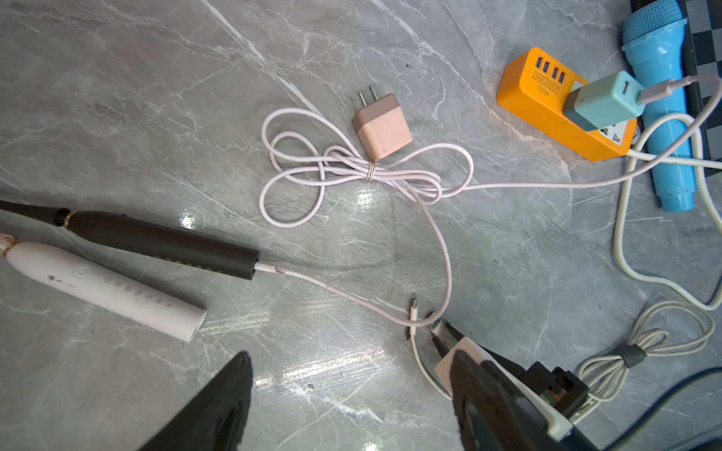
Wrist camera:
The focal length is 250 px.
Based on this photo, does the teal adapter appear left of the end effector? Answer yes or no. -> no
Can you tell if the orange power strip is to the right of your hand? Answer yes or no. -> yes
